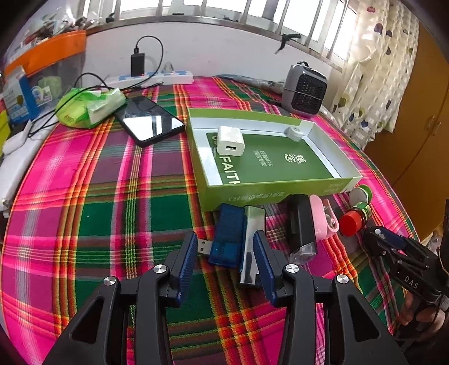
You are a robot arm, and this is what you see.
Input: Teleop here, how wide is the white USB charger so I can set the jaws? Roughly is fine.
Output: I'd put it at 0.03 m.
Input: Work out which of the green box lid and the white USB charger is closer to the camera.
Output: The green box lid is the nearer one.
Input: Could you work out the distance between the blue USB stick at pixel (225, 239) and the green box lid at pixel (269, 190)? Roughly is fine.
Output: roughly 0.06 m
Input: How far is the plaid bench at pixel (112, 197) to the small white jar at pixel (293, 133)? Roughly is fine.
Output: Estimated: 0.28 m.
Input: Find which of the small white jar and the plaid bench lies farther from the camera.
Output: That's the small white jar.
